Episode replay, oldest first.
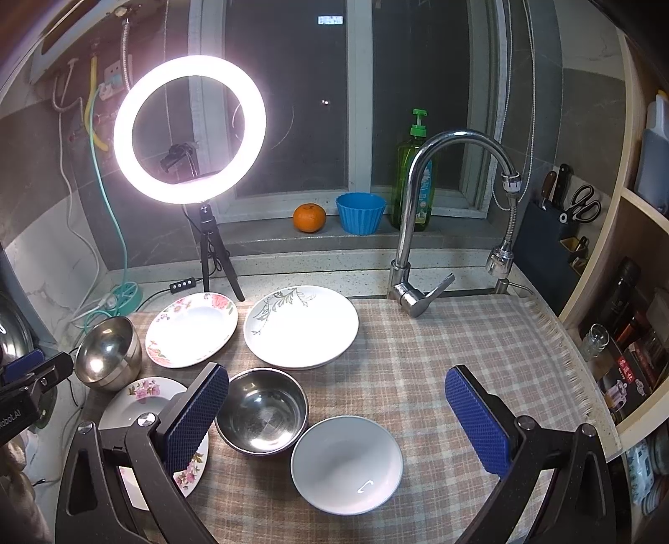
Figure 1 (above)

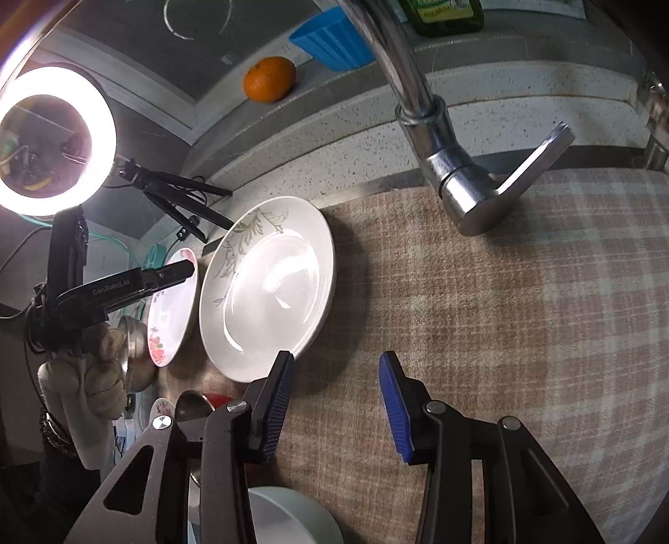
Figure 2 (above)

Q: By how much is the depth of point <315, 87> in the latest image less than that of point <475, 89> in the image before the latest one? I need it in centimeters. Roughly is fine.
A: 23 cm.
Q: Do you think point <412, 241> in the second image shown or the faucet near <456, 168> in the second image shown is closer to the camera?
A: The faucet near <456, 168> in the second image shown.
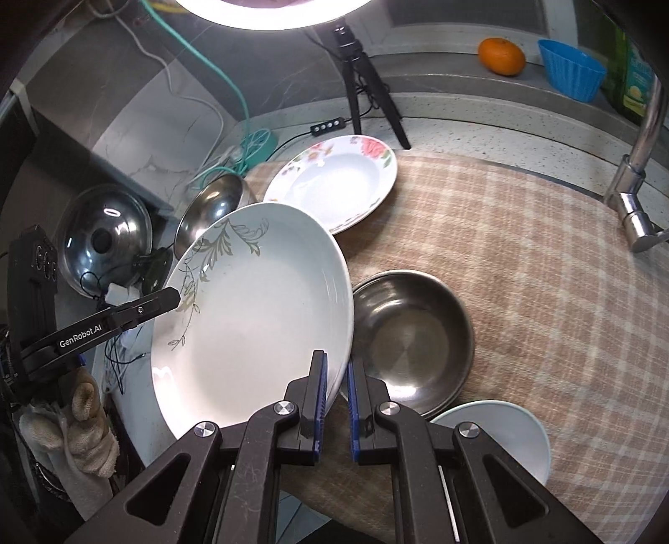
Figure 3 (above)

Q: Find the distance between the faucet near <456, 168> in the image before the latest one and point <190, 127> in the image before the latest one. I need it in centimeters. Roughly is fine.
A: 52 cm.
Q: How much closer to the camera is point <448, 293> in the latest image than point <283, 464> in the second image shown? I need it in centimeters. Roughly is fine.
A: 3 cm.
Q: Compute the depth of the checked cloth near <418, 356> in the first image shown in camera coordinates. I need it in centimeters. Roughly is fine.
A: 38 cm.
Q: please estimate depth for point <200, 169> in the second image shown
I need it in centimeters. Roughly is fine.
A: 37 cm.
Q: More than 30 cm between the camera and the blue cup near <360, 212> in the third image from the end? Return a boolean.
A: True
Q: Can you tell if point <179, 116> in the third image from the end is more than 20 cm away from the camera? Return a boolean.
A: True
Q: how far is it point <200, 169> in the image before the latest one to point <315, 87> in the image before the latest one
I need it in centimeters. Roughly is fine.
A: 25 cm.
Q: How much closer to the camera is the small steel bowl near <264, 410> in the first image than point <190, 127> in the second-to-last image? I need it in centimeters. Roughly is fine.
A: 9 cm.
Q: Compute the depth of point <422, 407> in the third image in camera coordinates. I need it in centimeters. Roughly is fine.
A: 17 cm.
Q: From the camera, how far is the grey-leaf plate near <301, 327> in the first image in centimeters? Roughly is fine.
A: 43 cm.
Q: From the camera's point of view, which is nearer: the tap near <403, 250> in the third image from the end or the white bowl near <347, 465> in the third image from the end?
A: The white bowl.
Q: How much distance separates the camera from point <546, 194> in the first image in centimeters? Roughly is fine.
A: 43 cm.
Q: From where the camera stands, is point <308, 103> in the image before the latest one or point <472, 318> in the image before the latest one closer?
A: Point <472, 318> in the image before the latest one.
